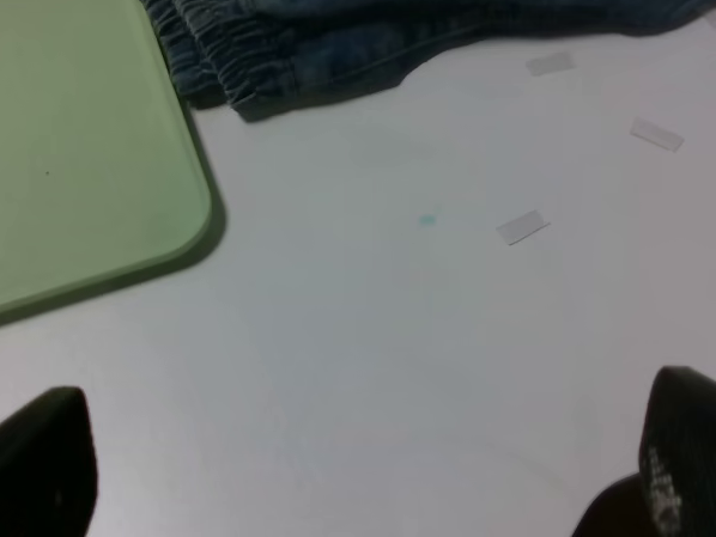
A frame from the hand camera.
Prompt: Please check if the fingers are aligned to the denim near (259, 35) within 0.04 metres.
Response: Nope.

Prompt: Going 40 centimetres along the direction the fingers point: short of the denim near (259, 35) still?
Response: Nope.

